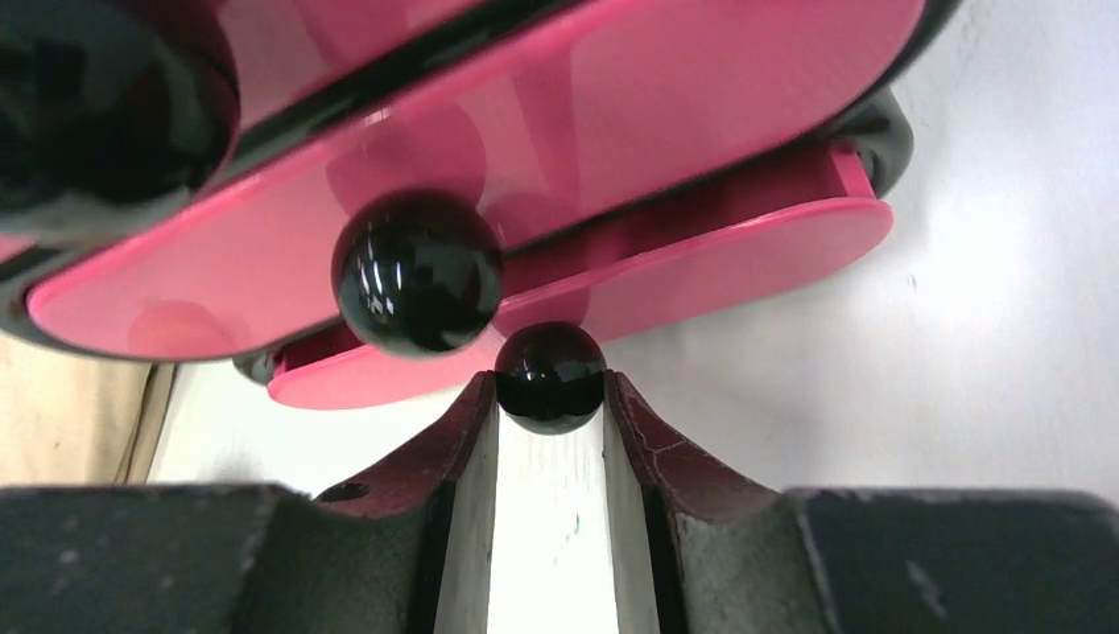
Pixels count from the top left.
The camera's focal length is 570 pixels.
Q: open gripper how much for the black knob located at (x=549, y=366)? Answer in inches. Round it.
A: 1
